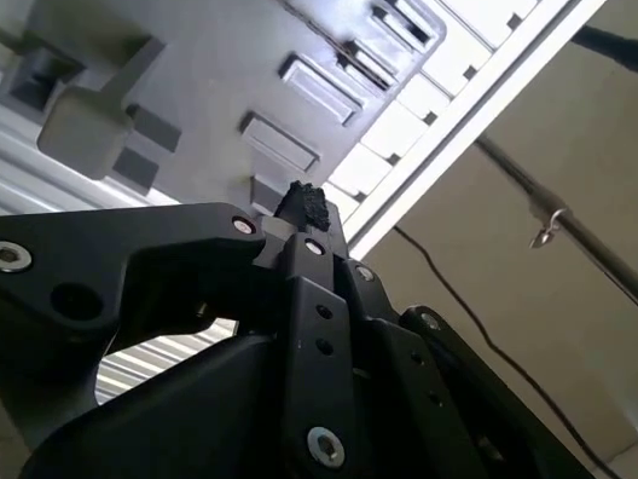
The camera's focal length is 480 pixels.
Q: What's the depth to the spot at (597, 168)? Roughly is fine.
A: 53 inches from the camera.
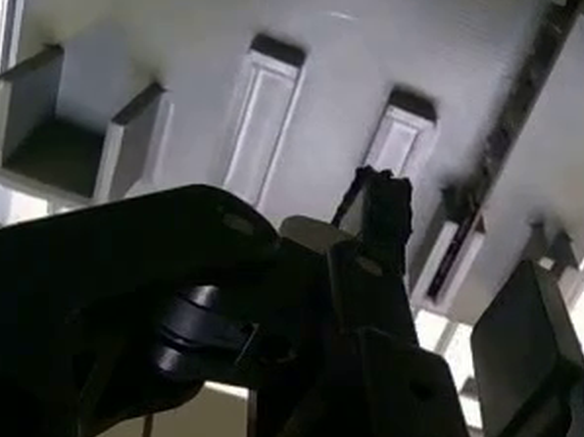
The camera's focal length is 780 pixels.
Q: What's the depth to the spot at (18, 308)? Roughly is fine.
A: 3 inches from the camera.
